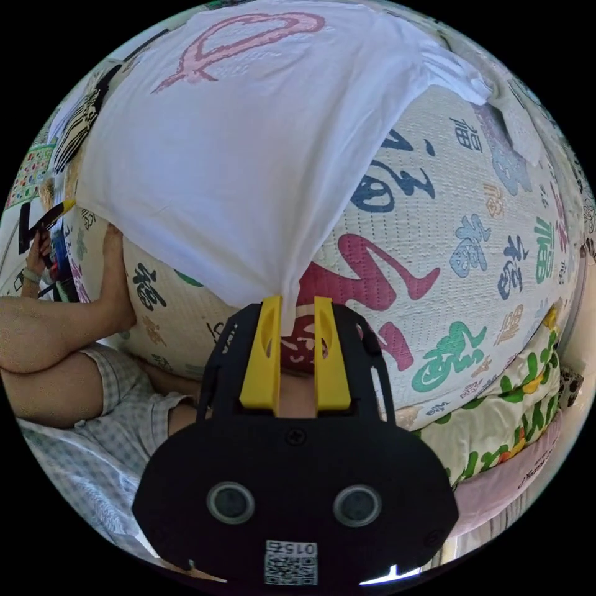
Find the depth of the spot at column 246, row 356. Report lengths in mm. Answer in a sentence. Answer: The distance between the lens and the spot at column 246, row 356 is 74 millimetres.
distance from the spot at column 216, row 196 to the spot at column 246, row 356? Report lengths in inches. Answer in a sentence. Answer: The actual distance between the spot at column 216, row 196 and the spot at column 246, row 356 is close to 6 inches.
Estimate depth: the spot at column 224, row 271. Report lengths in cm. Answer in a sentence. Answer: The spot at column 224, row 271 lies at roughly 17 centimetres from the camera.
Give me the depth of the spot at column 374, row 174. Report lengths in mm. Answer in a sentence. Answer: The camera sees the spot at column 374, row 174 at a depth of 127 millimetres.
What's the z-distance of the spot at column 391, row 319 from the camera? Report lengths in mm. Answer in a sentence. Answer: The camera sees the spot at column 391, row 319 at a depth of 181 millimetres.
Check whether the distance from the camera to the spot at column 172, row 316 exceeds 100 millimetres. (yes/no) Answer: Yes.
